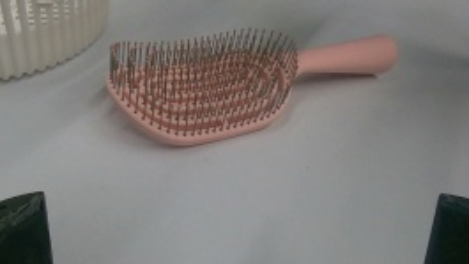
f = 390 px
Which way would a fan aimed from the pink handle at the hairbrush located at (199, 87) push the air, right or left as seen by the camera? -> Left
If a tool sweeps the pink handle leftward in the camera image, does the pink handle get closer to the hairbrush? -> Yes
